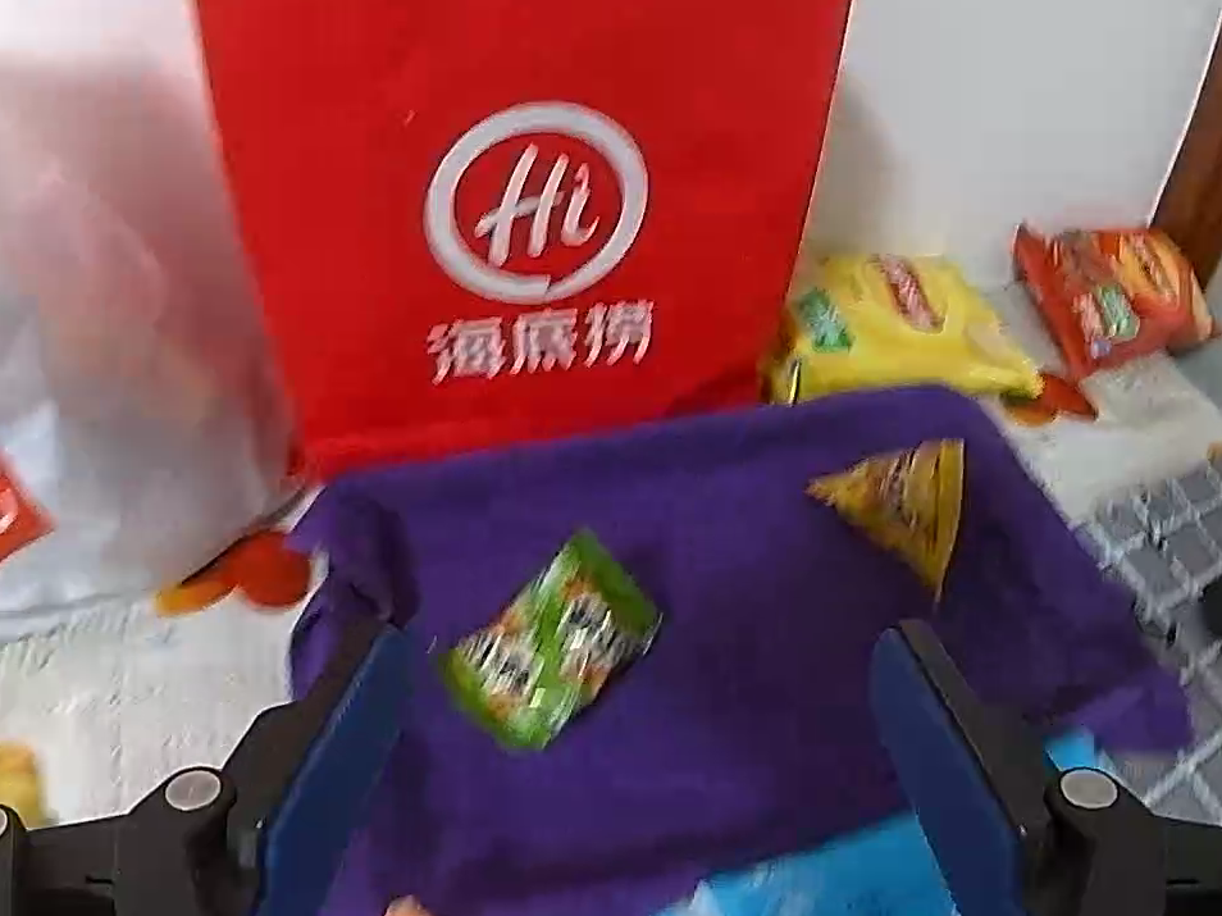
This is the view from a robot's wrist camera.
**Question:** If a reach ended at the yellow packet at (906, 498) instead of the green snack packet at (578, 620), which way must the arm go to fix it, left or right?
**Answer:** left

**Question:** If only the left half of the picture were blacked out, would the yellow packet at (906, 498) be mostly blacked out too?
**Answer:** no

